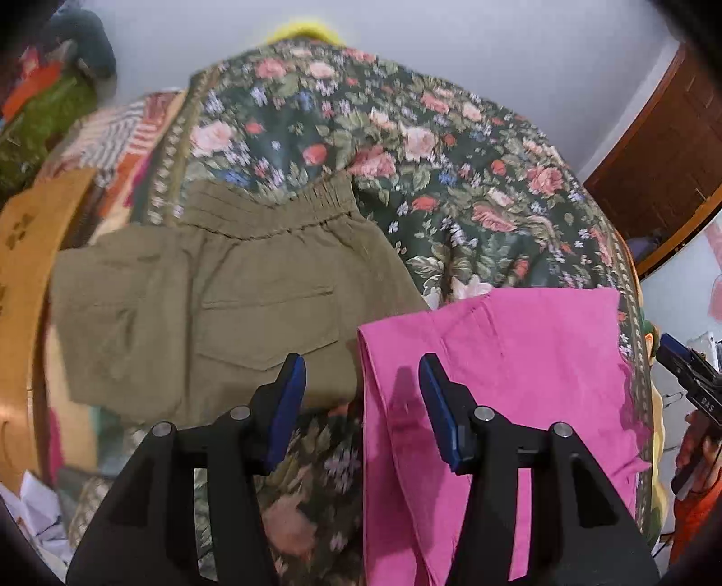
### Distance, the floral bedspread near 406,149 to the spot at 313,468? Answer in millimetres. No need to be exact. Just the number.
339

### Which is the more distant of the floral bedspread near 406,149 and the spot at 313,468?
floral bedspread near 406,149

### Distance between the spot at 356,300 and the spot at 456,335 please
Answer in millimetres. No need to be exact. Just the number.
80

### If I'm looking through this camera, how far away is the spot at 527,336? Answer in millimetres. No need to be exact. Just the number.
157

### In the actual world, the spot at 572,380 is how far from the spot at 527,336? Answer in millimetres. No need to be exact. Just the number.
49

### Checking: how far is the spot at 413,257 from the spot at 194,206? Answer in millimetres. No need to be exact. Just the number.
205

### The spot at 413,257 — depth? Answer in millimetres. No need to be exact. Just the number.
218

